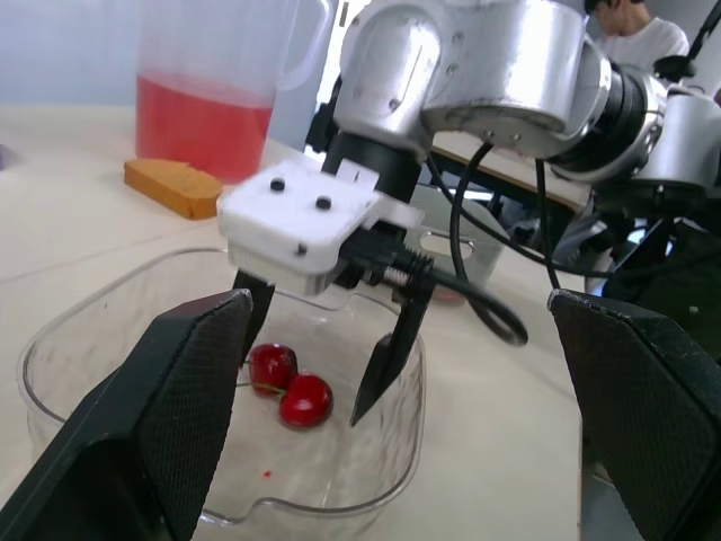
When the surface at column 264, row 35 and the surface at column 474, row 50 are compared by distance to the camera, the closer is the surface at column 474, row 50.
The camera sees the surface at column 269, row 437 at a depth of 24.4cm.
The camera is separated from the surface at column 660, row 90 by 24.8cm.
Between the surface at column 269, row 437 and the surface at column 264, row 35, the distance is 47.8cm.
